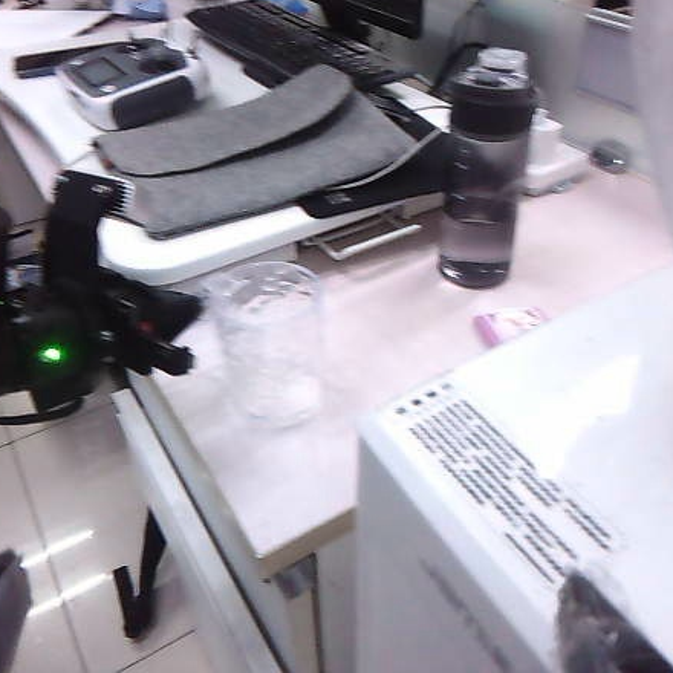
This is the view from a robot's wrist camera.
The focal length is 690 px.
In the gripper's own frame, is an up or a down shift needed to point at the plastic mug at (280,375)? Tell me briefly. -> You'd move down.
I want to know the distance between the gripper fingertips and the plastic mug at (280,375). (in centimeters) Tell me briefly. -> I'd put it at 39.3 centimetres.
